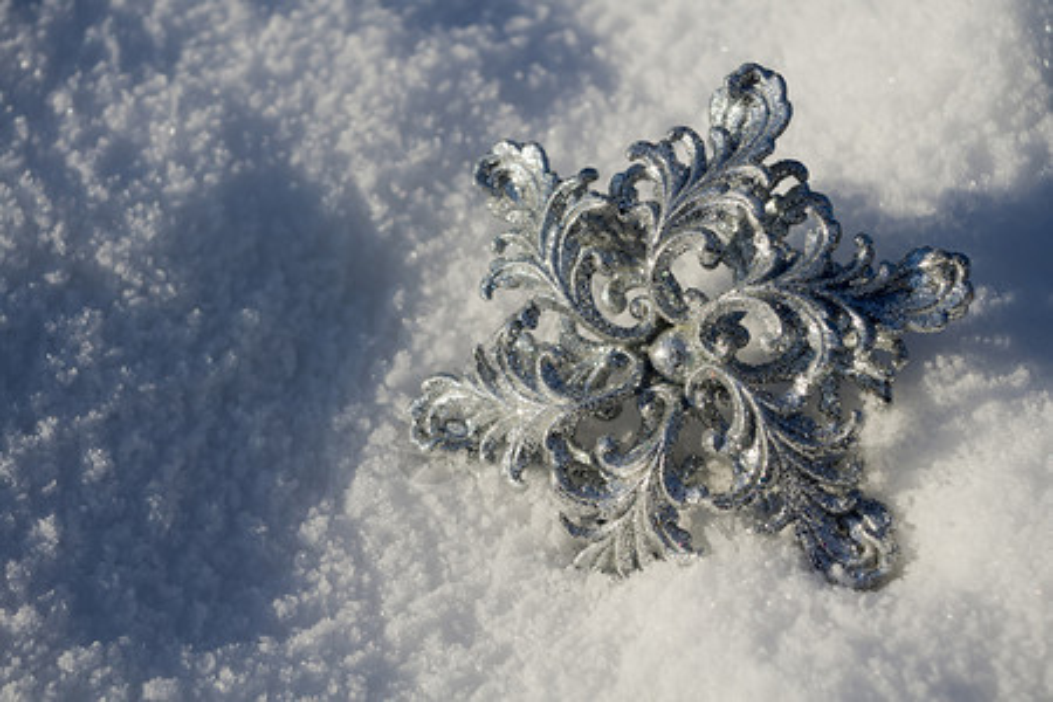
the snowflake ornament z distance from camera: 390 millimetres
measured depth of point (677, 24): 444 millimetres
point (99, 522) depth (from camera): 392 millimetres
